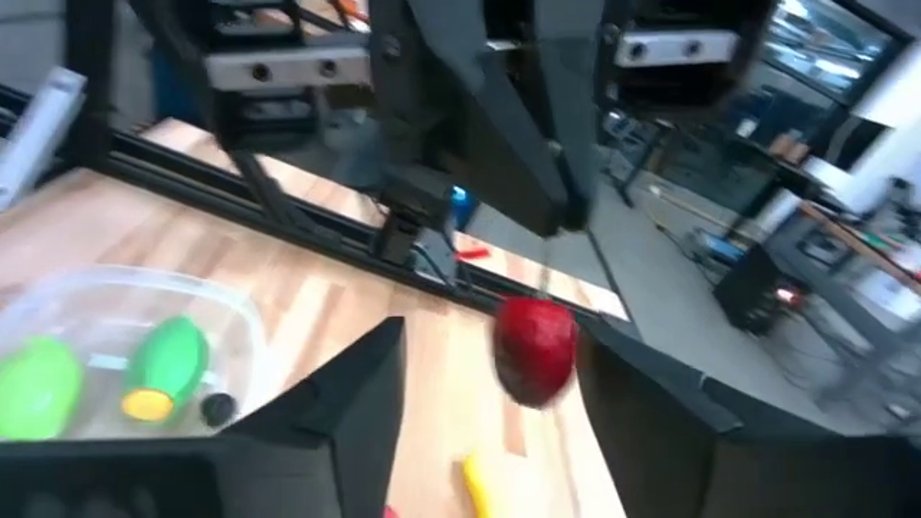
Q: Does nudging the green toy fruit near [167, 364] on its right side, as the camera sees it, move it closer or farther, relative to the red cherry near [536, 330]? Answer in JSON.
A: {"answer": "farther"}
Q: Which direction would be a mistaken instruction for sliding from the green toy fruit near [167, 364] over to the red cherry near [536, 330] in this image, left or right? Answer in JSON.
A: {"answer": "left"}
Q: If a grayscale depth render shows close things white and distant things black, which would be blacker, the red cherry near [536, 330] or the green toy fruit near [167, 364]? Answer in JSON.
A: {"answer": "the green toy fruit"}
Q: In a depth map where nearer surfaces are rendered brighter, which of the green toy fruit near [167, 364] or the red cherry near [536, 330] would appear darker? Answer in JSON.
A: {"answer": "the green toy fruit"}
